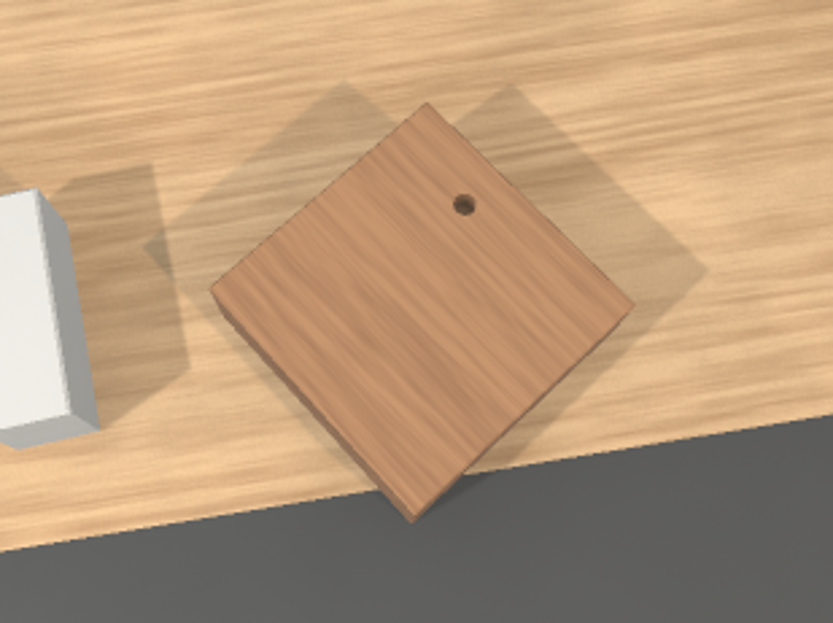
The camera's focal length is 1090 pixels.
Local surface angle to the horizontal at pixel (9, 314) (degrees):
0
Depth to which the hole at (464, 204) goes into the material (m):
0.008
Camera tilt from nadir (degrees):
15
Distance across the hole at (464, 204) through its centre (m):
0.006
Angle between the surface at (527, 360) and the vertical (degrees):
90
